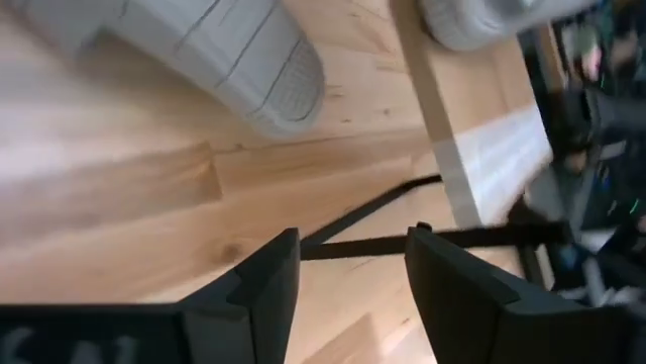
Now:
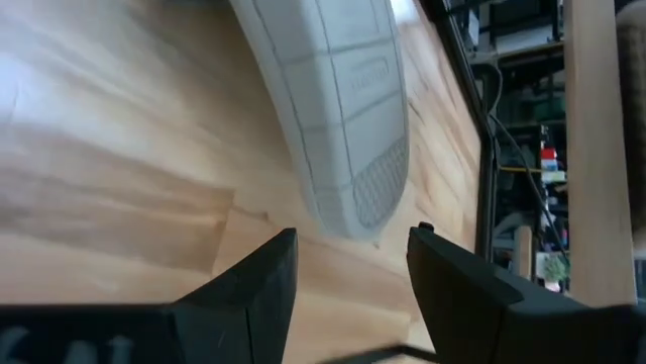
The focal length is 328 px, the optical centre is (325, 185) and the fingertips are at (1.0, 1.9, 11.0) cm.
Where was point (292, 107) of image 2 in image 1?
[196, 76]
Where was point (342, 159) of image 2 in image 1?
[247, 90]
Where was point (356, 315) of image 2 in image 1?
[355, 178]
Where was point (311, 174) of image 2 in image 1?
[236, 108]
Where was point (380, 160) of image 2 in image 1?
[285, 69]
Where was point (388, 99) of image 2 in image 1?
[266, 21]
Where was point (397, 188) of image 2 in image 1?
[315, 79]
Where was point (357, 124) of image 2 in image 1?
[248, 58]
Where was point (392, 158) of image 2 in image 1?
[297, 61]
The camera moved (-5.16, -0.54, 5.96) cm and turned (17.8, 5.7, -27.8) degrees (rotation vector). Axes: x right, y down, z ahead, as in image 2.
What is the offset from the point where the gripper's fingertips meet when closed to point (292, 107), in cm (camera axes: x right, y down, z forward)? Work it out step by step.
Match in image 1: (196, 76)
Lens distortion: small
Without the rotation = (196, 76) rotated by (-17.8, -5.7, 27.8) degrees = (210, 124)
Parallax in x = 210 - 292 = -82 px
Pixels from centre = 210 - 325 = -115 px
Depth = (focal length * move right - pixels from centre * move ahead) / parallax = (328 * (-5.16) - (-115) * 5.96) / (-82) = (-1692.48 - (-685.4)) / (-82) = -1007.08 / (-82) = 12.3 cm
Right of the camera = (x - centre x) * depth / focal length = (292 - 325) * 12.3 / 328 = -1.2 cm
Down from the camera = (y - centre y) * depth / focal length = (107 - 185) * 12.3 / 328 = -2.9 cm
From the fingertips = (right, down, depth) - fingertips = (-1.2, -2.9, 12.3) - (1.0, 1.9, 11.0) = (-2.2, -4.8, 1.3) cm
If I closed now, would that point be between the fingertips? no
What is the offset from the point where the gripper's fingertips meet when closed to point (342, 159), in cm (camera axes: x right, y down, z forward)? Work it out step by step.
Match in image 1: (247, 90)
Lens distortion: small
Without the rotation = (247, 90) rotated by (-17.8, -5.7, 27.8) degrees = (246, 158)
Parallax in x = 246 - 342 = -96 px
Pixels from centre = 246 - 325 = -79 px
Depth = (focal length * move right - pixels from centre * move ahead) / parallax = (328 * (-5.16) - (-79) * 5.96) / (-96) = (-1692.48 - (-470.84)) / (-96) = -1221.64 / (-96) = 12.7 cm
Right of the camera = (x - centre x) * depth / focal length = (342 - 325) * 12.7 / 328 = 0.7 cm
Down from the camera = (y - centre y) * depth / focal length = (159 - 185) * 12.7 / 328 = -1.0 cm
From the fingertips = (right, down, depth) - fingertips = (0.7, -1.0, 12.7) - (1.0, 1.9, 11.0) = (-0.3, -2.9, 1.7) cm
If I closed now, would that point be between the fingertips? no
